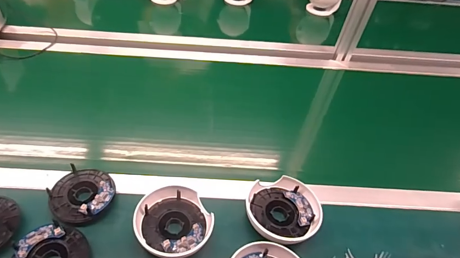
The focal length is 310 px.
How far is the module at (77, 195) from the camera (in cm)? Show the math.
Opposite edges: (46, 191), (116, 191)
True span ≈ 11.4 cm
Span in the image = 116 - 46 = 70 px
Distance = focal length * true span / span in the image = 310 * 11.4 / 70 = 50.5 cm
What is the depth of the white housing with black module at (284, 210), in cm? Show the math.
Opposite edges: (246, 210), (322, 210)
True span ≈ 12.4 cm
Span in the image = 322 - 246 = 76 px
Distance = focal length * true span / span in the image = 310 * 12.4 / 76 = 50.6 cm
